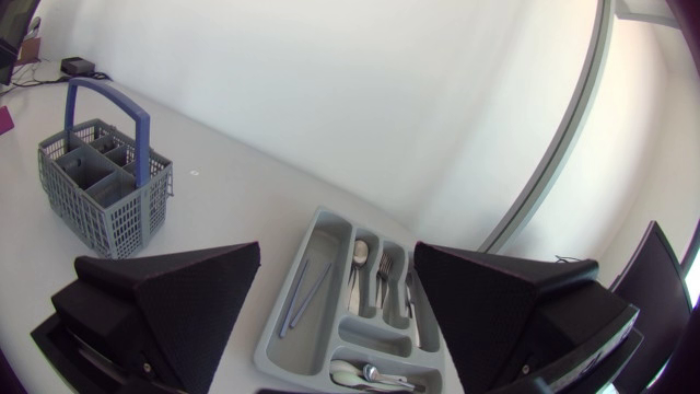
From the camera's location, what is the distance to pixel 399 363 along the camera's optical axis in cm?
28.2

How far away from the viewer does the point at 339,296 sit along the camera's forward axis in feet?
1.128

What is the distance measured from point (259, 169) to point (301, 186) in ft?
0.413

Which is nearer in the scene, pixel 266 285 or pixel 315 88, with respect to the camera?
pixel 266 285

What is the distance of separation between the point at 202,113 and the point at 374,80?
569 mm

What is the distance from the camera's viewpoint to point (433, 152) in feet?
2.430

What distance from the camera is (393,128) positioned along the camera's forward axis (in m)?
0.720

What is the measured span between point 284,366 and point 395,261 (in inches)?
13.42

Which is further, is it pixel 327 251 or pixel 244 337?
pixel 327 251

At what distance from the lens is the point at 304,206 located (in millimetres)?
609

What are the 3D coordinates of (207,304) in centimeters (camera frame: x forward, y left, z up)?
(5.6, 3.7, -3.3)

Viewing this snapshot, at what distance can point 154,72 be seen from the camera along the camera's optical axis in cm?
66.5

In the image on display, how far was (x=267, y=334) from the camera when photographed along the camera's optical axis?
249 millimetres

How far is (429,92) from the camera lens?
66.9 cm

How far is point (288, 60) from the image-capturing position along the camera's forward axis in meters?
0.657

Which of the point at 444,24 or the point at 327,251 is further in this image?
the point at 444,24

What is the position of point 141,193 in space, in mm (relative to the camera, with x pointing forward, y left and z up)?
(244, 254, -11)

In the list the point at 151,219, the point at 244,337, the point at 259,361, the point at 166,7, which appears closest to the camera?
the point at 259,361

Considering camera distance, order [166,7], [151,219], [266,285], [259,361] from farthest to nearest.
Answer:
1. [166,7]
2. [266,285]
3. [151,219]
4. [259,361]

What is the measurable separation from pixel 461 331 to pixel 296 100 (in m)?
0.725

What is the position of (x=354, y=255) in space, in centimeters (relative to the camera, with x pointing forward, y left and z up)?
(49.5, -3.0, -14.5)

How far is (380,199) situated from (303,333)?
56.3cm

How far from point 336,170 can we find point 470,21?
2.137 feet
